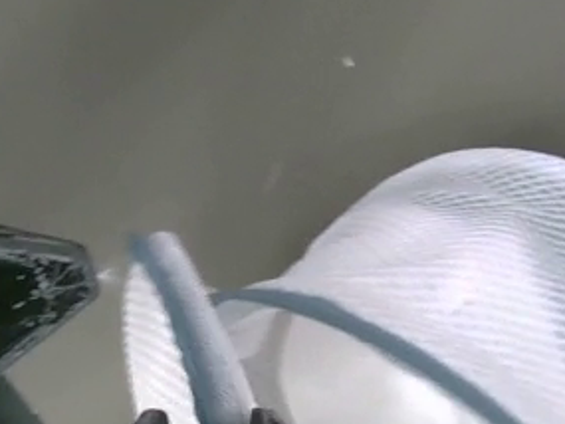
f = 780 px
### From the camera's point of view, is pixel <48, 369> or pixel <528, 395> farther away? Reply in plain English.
Of pixel <528, 395> and pixel <48, 369>, the one sitting further away is pixel <48, 369>.

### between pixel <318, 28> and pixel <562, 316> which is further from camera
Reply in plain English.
Of the pair pixel <318, 28> and pixel <562, 316>, the one farther out is pixel <318, 28>.

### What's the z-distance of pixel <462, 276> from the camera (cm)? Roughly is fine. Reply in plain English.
From the lens, pixel <462, 276> is about 24cm away.

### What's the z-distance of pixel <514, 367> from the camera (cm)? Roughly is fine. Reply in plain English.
In this image, the depth of pixel <514, 367> is roughly 22cm.

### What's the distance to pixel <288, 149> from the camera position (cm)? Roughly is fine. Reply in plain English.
The estimated depth of pixel <288, 149> from the camera is 36cm.

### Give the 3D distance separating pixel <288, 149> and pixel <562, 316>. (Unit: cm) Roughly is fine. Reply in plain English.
The 3D distance between pixel <288, 149> and pixel <562, 316> comes to 16cm.

